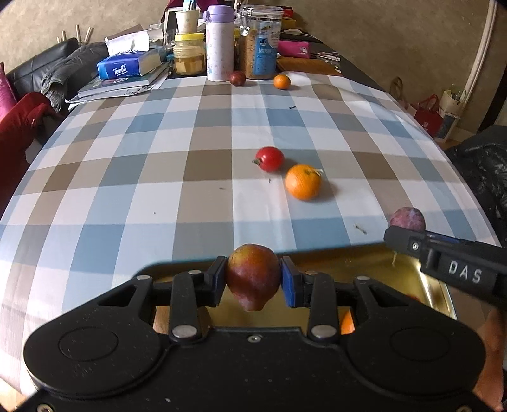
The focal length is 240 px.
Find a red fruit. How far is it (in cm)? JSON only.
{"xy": [270, 159], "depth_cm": 28.8}
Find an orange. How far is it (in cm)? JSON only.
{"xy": [303, 179], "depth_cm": 25.6}
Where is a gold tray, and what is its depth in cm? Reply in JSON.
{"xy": [372, 260], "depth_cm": 22.4}
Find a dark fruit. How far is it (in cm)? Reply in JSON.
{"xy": [409, 218], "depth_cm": 15.9}
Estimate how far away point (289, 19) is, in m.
1.116
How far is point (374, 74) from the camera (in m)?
1.492
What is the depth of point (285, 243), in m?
0.241
